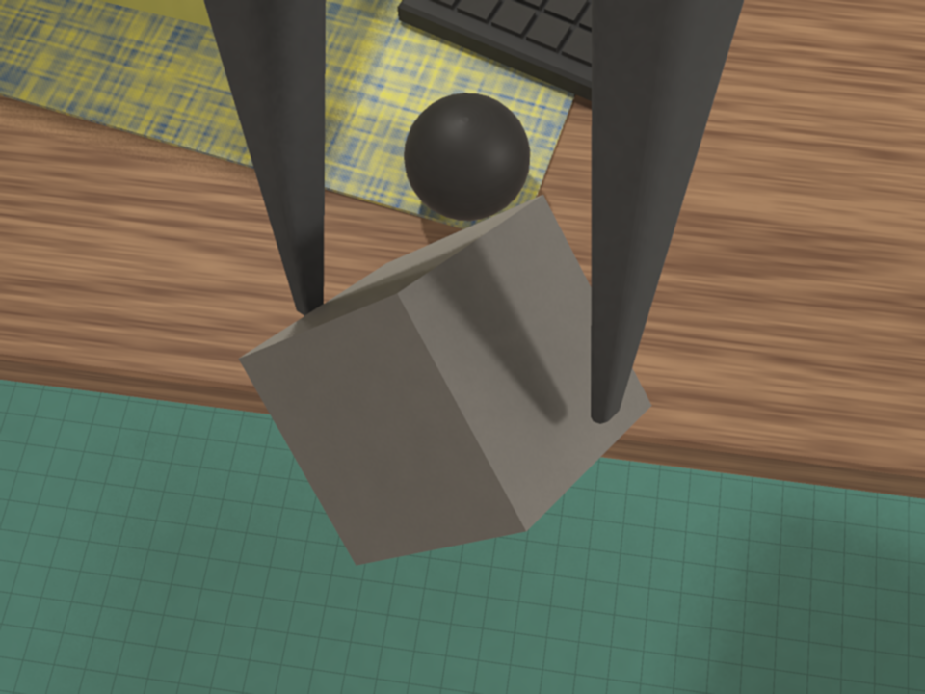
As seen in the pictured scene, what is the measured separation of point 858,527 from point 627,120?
120.0 centimetres

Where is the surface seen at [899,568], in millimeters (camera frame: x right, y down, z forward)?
(432, 219, 1311)

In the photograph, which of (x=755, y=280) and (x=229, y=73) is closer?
(x=229, y=73)

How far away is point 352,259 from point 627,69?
1.344 feet

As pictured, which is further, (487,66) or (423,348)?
(487,66)

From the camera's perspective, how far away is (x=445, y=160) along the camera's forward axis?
567 millimetres

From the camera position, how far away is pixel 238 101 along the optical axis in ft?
0.858

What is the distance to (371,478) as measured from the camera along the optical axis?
26.4cm

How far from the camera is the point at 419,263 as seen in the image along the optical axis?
26.7cm

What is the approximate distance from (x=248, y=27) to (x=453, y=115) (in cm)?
32.6

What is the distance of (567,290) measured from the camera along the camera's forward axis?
270 millimetres

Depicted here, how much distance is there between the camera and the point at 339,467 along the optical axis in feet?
0.881

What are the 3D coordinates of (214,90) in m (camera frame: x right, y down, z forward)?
(-0.121, -0.126, 0.649)

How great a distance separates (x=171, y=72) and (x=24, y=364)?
0.164 metres

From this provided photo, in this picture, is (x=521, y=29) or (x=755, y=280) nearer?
(x=755, y=280)

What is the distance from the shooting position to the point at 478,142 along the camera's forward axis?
1.856 ft

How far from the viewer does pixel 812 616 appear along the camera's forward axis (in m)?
1.292

